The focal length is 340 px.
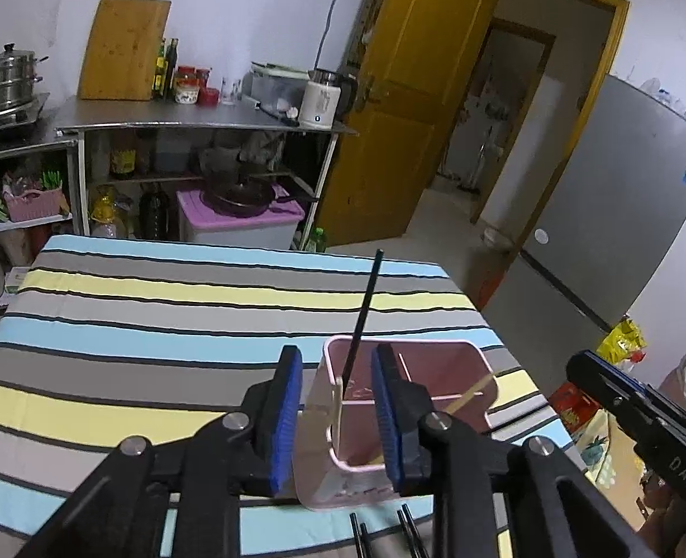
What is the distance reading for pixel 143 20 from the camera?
34.36 inches

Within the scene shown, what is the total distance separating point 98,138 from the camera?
99.0cm

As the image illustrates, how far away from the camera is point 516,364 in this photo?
0.494 m

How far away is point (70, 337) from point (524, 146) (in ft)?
10.415

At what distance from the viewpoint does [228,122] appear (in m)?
1.054

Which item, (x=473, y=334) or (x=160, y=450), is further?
(x=473, y=334)

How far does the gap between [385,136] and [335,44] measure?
0.572m

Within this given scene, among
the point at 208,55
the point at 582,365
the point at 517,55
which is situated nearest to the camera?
the point at 582,365

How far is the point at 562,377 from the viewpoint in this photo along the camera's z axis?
109.7 cm

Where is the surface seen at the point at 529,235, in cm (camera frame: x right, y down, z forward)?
(69.7, -15.7, 114.1)

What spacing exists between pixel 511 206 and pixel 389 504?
301.8 cm

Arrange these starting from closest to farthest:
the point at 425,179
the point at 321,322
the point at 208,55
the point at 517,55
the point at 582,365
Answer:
the point at 582,365, the point at 321,322, the point at 208,55, the point at 425,179, the point at 517,55

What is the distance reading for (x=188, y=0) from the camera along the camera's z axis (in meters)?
0.953

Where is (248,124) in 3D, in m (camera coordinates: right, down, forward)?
(-0.328, -0.536, 1.085)

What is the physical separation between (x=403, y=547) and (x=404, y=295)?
1.324 ft

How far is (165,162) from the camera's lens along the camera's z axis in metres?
1.274

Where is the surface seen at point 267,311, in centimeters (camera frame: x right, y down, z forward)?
(-9.9, 4.3, 44.5)

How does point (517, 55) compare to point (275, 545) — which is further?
point (517, 55)

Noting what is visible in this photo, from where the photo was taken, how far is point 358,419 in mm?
243

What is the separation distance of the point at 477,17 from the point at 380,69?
778 mm

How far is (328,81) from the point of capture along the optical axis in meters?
1.180

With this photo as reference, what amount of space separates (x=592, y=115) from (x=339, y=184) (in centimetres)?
121.2
